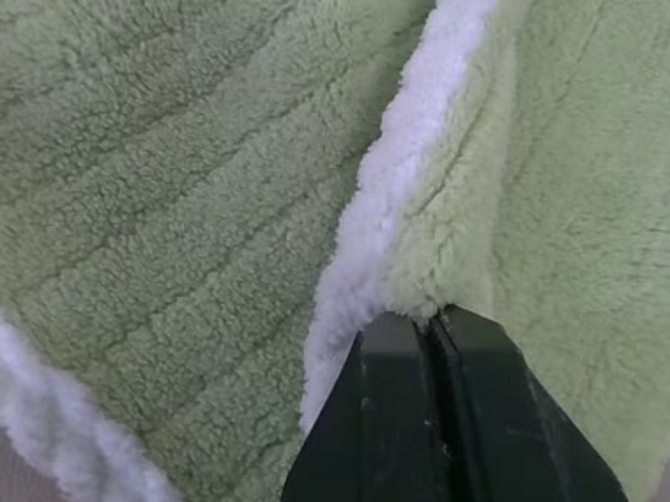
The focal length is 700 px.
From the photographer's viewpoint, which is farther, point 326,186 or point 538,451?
point 326,186

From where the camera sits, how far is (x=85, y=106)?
103mm

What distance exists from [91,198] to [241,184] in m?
0.02

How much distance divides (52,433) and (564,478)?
0.06 metres

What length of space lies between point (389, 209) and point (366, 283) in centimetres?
1.1

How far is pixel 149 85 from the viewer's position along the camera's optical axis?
0.11m

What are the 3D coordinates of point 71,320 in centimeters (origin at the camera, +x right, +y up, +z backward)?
(-3.5, -0.9, -9.3)

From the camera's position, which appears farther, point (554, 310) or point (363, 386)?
point (554, 310)

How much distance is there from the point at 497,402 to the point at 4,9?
0.09 metres

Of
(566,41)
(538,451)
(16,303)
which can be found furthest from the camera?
(566,41)

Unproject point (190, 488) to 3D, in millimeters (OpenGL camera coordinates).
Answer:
(-18, -30, -89)

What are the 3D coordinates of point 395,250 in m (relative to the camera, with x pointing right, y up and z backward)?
(0.008, 0.000, -0.090)

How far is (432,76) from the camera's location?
0.10 m

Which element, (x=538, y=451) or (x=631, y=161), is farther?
(x=631, y=161)

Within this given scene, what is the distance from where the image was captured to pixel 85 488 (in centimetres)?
8.8

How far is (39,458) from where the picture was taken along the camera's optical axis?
8.7 cm

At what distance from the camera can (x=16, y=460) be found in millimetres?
89

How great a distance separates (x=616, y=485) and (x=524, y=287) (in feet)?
0.16

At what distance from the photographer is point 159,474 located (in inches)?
3.49

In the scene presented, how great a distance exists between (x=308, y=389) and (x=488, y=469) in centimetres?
3.8

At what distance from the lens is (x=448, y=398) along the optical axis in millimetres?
71

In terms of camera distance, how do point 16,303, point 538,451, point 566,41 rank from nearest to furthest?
point 538,451, point 16,303, point 566,41

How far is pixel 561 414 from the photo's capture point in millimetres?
70
